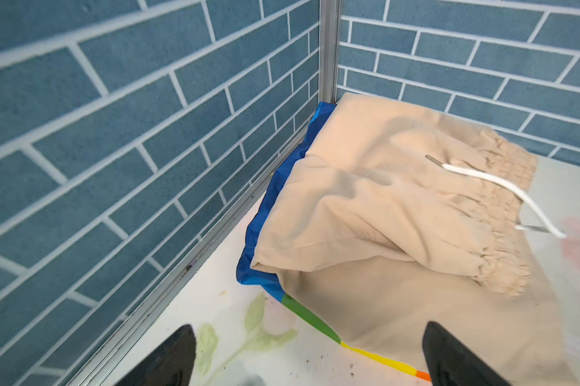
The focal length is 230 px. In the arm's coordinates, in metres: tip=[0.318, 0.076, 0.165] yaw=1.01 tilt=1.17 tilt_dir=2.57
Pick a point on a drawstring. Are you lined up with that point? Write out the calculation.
Drawstring: at (453, 168)
Where the gripper would land, going straight down: (303, 375)
Gap right in the picture ≈ 0.159 m
Gap up in the picture ≈ 0.155 m
Picture right, in the arm's axes = (cos(yaw), sin(yaw)) = (cos(1.01), sin(1.01)) = (0.532, 0.847)
Picture up, in the arm's axes = (-sin(yaw), cos(yaw)) = (-0.847, 0.532)
Move = gap right × picture right + gap up × picture up = 0.159 × (0.532, 0.847) + 0.155 × (-0.847, 0.532) = (-0.047, 0.217) m
Goal = tip + move = (0.318, 0.076) + (-0.047, 0.217) = (0.271, 0.293) m
Distance to move = √((-0.047)² + 0.217²) = 0.222 m
Lined up (within 0.02 m)? 0.222 ≥ 0.02, so no
